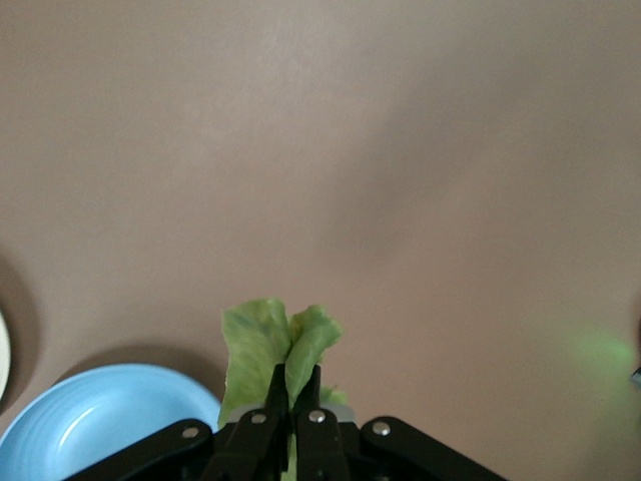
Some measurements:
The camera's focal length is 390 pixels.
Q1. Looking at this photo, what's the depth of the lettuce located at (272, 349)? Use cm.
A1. 15.1 cm from the camera.

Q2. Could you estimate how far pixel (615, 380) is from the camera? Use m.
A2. Looks like 0.516 m.

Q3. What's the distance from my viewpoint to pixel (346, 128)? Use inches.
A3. 15.2 in from the camera.

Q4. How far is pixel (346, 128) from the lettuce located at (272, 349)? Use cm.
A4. Straight line: 28.5 cm.

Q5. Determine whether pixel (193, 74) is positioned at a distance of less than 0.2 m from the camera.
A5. No.

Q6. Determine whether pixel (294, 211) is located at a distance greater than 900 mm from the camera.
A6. No.

